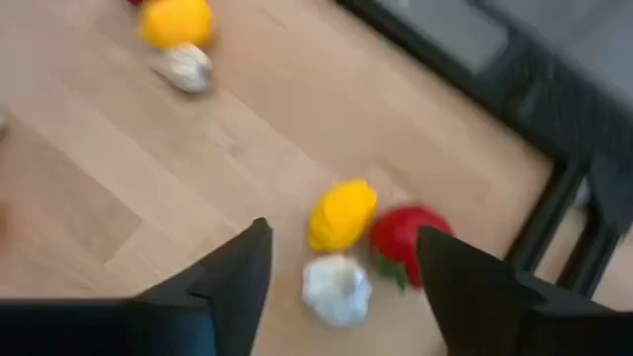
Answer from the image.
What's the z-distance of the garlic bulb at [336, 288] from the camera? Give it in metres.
0.239 m.
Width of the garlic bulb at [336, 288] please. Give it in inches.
I'd say 2.1 in.
